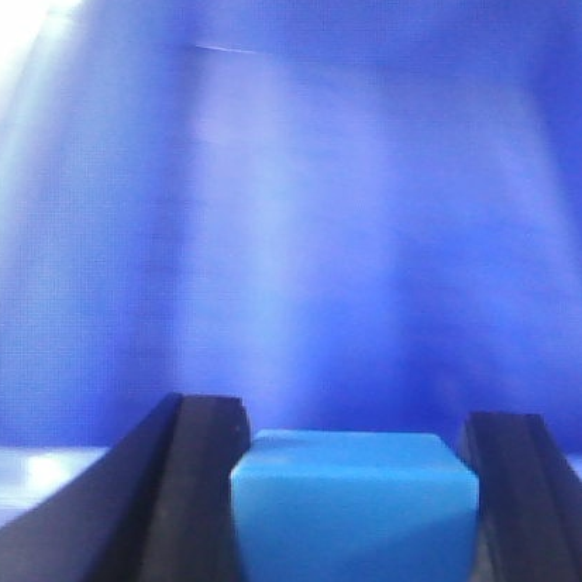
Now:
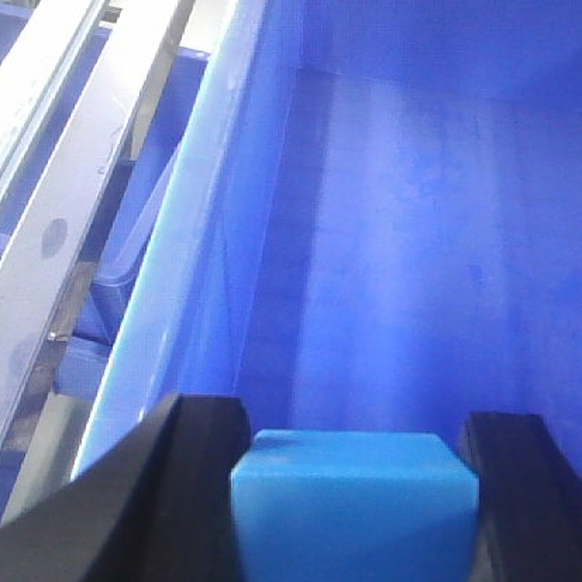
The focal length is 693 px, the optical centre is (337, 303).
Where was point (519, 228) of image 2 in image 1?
[403, 192]
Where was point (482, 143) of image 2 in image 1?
[364, 111]
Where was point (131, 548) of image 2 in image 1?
on the gripper
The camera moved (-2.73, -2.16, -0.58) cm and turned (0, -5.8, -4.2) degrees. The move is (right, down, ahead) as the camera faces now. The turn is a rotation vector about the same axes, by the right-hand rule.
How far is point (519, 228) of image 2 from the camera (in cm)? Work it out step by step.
In image 1: (403, 192)
Lens distortion: small
With the camera's turn undone = (403, 192) rotated by (0, 5.8, 4.2) degrees = (483, 198)
Parallax in x = 483 - 519 = -36 px
Pixels from centre = 483 - 337 = 146 px
Depth = (focal length * move right - pixels from centre * move ahead) / parallax = (693 * (-2.73) - 146 * (-0.58)) / (-36) = (-1891.89 - (-84.68)) / (-36) = -1807.21 / (-36) = 50.2 cm
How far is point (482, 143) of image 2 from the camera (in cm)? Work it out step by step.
In image 1: (364, 111)
Lens distortion: small
With the camera's turn undone = (364, 111) rotated by (0, 5.8, 4.2) degrees = (449, 114)
Parallax in x = 449 - 482 = -33 px
Pixels from centre = 449 - 337 = 112 px
Depth = (focal length * move right - pixels from centre * move ahead) / parallax = (693 * (-2.73) - 112 * (-0.58)) / (-33) = (-1891.89 - (-64.96)) / (-33) = -1826.93 / (-33) = 55.4 cm
